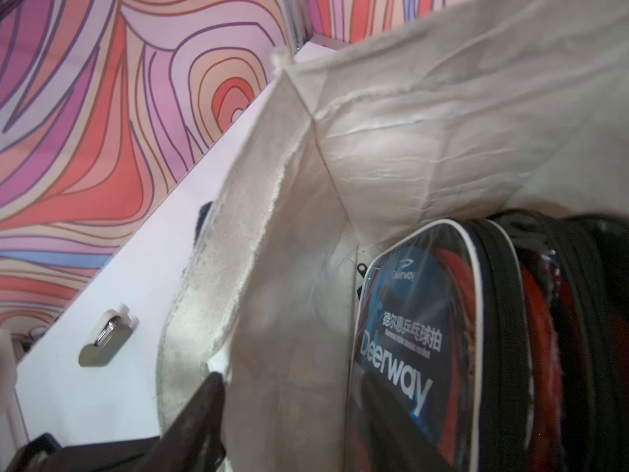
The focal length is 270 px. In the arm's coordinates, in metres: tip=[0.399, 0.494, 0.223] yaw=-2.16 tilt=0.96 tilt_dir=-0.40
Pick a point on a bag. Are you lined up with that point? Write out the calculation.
Bag: pixel (506, 104)
Spot straight below the gripper: (341, 384)
Gap right in the image ≈ 0.095 m
Gap up in the image ≈ 0.101 m
Image right, in the arm's axes = (cos(yaw), sin(yaw)) = (cos(-2.16), sin(-2.16)) = (-0.556, -0.831)
Image up, in the arm's axes = (-sin(yaw), cos(yaw)) = (0.831, -0.556)
Move = gap right × image right + gap up × image up = 0.095 × (-0.556, -0.831) + 0.101 × (0.831, -0.556) = (0.031, -0.135) m
Target = tip + move = (0.399, 0.494) + (0.031, -0.135) = (0.430, 0.359) m
Length of the move = √(0.031² + (-0.135)²) = 0.139 m
Lined up (within 0.02 m)? 0.139 ≥ 0.02, so no
